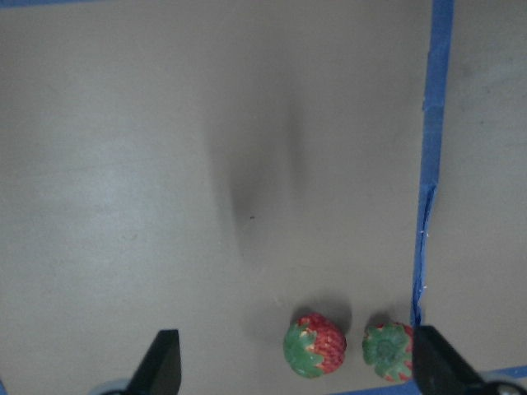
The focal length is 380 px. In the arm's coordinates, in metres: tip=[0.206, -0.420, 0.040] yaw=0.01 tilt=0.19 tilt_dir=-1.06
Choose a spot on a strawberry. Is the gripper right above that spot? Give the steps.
Strawberry: at (314, 341)
Where the gripper would land: (279, 282)
Error right in the picture: about 0.015 m
Error up in the picture: about -0.022 m
Picture right, in the arm's axes = (cos(yaw), sin(yaw)) = (cos(0.01), sin(0.01)) = (1.000, 0.010)
Picture up, in the arm's axes = (-sin(yaw), cos(yaw)) = (-0.010, 1.000)
Move = error right * picture right + error up * picture up = 0.015 * (1.000, 0.010) + (-0.022) * (-0.010, 1.000) = (0.015, -0.022) m
Target = tip + move = (0.206, -0.420) + (0.015, -0.022) = (0.221, -0.442) m
Distance to move = sqrt(0.015^2 + (-0.022)^2) = 0.027 m
Lined up (within 0.02 m)? 0.027 >= 0.02, so no
